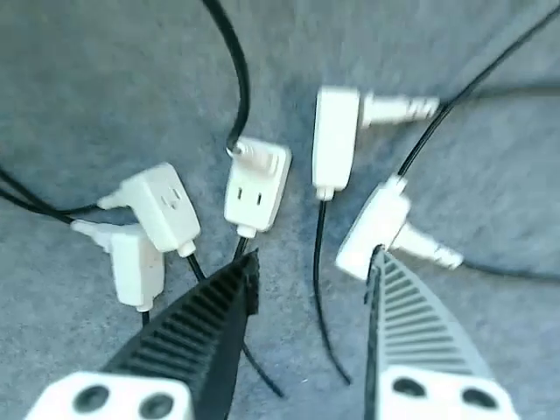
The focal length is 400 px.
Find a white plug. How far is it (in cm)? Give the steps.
Position in the image: (154, 192)
Edges: (126, 179), (199, 233)
Apparent size = sqrt((199 - 126)^2 + (233 - 179)^2) = 91 px
Real size: about 5.4 cm
Distance = focal length * real size / apparent size = 400 * 5.4 / 91 = 23.7 cm
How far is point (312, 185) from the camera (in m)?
0.240
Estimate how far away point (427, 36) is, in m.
0.211
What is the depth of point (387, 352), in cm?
8.7
